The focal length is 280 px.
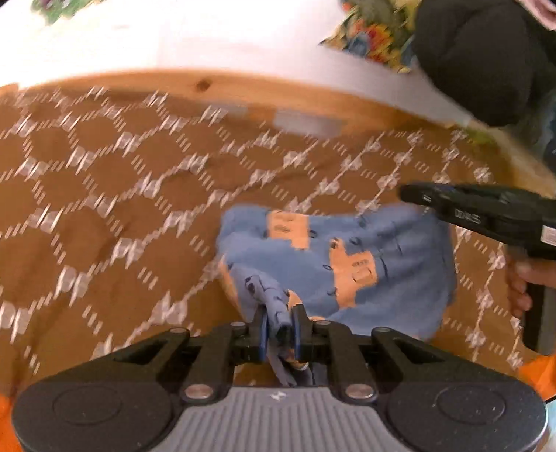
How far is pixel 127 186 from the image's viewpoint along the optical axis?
301mm

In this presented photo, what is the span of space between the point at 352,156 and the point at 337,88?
146 mm

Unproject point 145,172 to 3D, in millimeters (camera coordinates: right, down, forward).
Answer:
(-173, -72, 326)

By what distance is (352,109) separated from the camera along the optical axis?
490mm

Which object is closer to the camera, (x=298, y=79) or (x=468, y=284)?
(x=468, y=284)

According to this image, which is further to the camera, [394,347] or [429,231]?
[429,231]

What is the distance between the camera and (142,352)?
0.074 meters

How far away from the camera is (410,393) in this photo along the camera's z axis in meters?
0.051

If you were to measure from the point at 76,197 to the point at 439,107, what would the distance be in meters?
0.798

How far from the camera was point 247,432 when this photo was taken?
4.3 cm

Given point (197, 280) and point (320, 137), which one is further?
point (320, 137)

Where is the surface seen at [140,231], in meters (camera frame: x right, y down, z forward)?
(-0.152, 0.005, 0.276)

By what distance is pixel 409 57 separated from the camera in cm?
51.0

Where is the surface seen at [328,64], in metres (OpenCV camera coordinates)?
(0.103, -0.338, 0.492)

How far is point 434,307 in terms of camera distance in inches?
7.71

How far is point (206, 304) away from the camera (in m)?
0.248

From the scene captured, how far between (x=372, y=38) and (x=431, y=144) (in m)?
0.271

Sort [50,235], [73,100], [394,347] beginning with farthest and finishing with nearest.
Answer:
1. [73,100]
2. [50,235]
3. [394,347]

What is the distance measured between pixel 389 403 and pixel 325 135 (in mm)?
515

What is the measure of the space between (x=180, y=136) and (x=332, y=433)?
40.5cm

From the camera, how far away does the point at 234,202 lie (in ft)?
1.156

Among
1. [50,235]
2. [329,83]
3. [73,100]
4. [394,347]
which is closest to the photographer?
[394,347]

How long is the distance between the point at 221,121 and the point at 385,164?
28.7 cm
